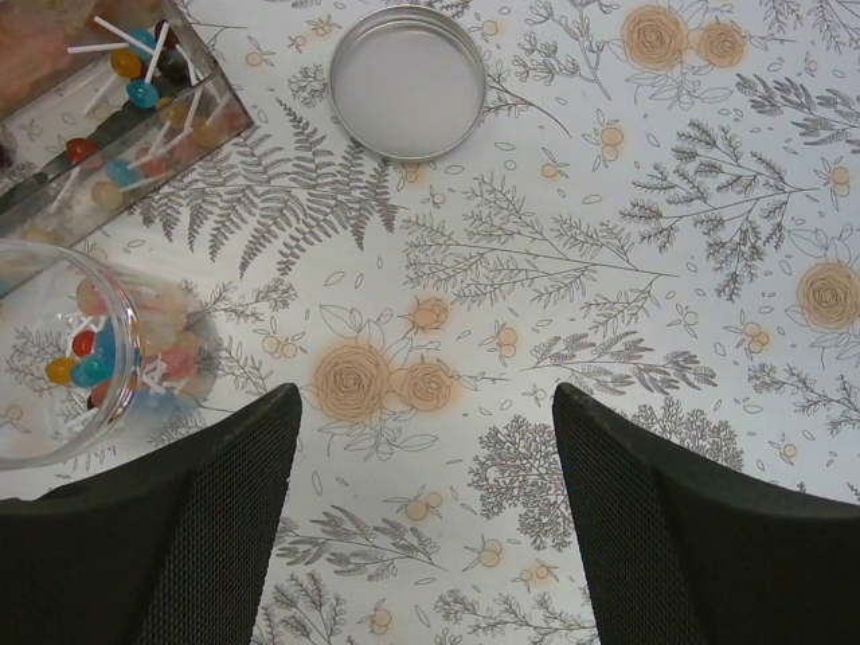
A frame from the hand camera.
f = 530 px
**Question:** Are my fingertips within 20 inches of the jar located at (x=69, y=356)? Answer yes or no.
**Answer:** yes

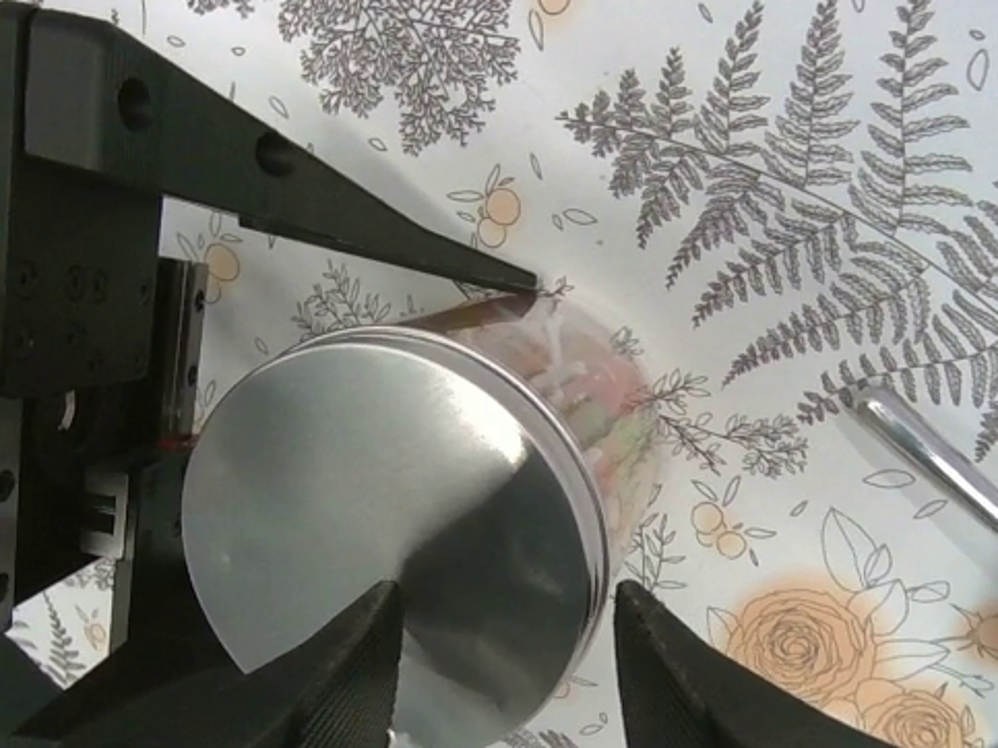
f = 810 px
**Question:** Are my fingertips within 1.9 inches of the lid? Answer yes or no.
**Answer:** yes

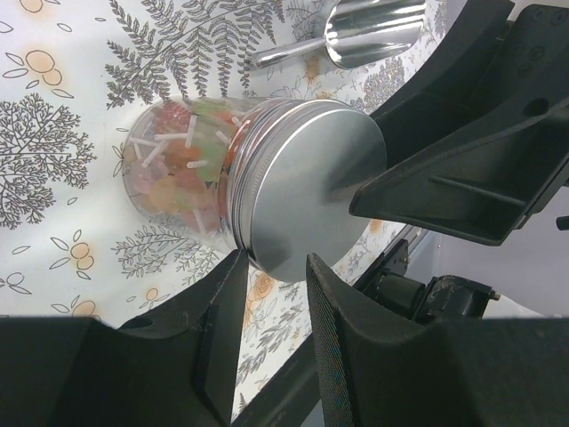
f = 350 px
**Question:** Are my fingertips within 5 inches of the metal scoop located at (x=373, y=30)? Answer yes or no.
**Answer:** no

